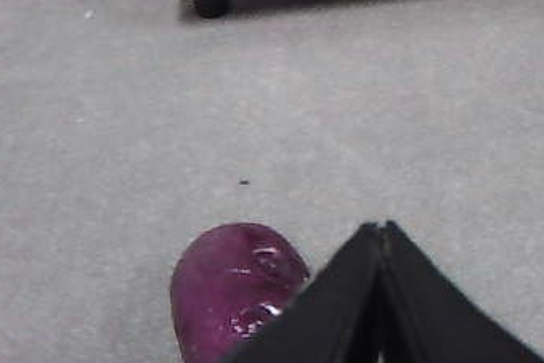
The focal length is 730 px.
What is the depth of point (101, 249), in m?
0.28
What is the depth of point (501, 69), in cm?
34.9
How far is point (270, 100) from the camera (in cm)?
34.7
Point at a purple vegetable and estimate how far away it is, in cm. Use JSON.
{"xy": [239, 273], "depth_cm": 21.0}
